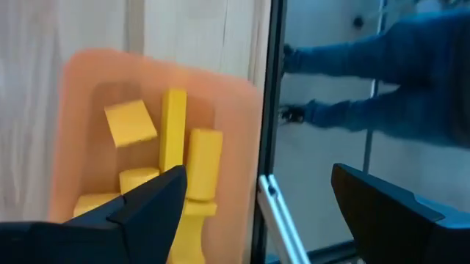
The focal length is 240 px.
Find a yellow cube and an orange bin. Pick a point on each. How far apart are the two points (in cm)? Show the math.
Yellow cube: at (129, 120), depth ≈ 17.9 cm
Orange bin: at (111, 77), depth ≈ 19.3 cm
Gap across the image ≈ 4.2 cm
Depth gap = 19.3 - 17.9 = 1.4 cm
Straight-line distance = √(gap across the image² + depth gap²) = √(4.2² + 1.4²) = 4.4 cm
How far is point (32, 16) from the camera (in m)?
0.166
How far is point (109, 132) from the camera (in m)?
0.195
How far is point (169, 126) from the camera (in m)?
0.198
